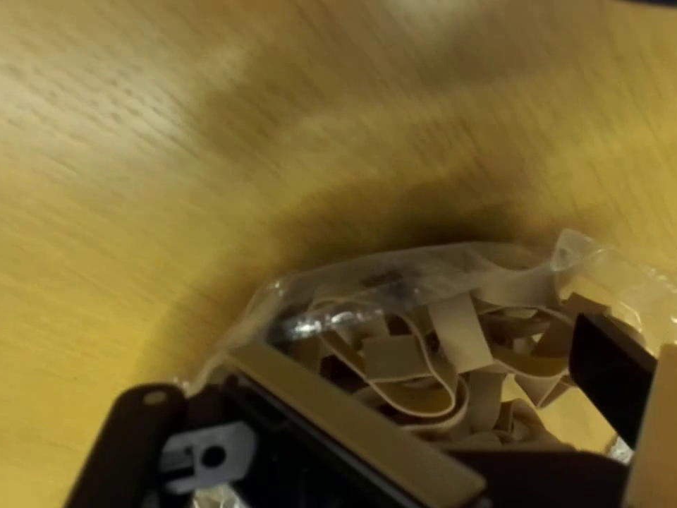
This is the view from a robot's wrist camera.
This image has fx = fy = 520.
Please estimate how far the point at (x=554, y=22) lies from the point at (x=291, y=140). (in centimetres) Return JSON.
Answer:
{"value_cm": 8.0}
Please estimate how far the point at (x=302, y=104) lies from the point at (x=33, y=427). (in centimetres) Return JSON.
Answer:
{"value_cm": 21.0}
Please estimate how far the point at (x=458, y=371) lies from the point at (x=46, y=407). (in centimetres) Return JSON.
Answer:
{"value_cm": 19.2}
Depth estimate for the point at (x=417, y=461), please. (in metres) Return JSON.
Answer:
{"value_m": 0.080}
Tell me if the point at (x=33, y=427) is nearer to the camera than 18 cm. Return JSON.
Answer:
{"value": false}
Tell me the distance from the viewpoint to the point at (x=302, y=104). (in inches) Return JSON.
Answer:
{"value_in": 5.9}
